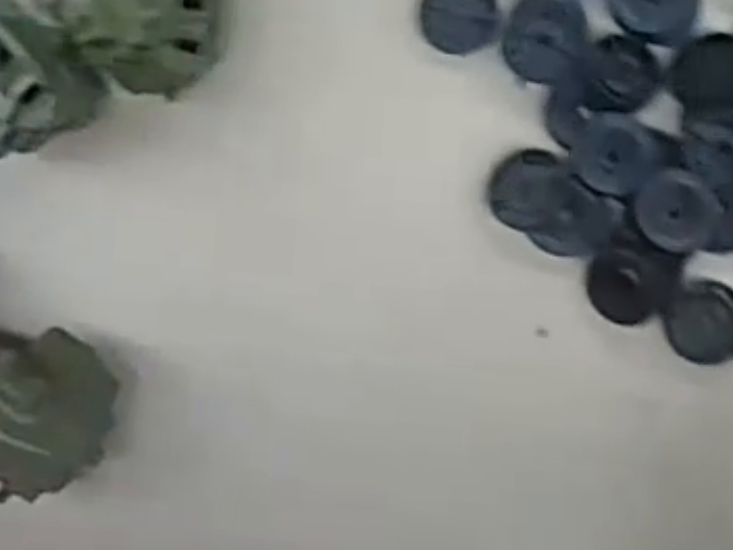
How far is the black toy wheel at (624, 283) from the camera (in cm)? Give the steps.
Edge pixels: (584, 285), (665, 285)
Actual span ≈ 4.2 cm
Span in the image = 665 - 584 = 81 px
Focal length ≈ 1210 px
Distance = focal length * actual span / span in the image = 1210 * 4.2 / 81 = 62.7 cm
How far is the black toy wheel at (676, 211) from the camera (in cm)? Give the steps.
Edge pixels: (640, 187), (712, 236)
Actual span ≈ 4.4 cm
Span in the image = sqrt((712 - 640)^2 + (236 - 187)^2) = 87 px
Distance = focal length * actual span / span in the image = 1210 * 4.4 / 87 = 61.2 cm
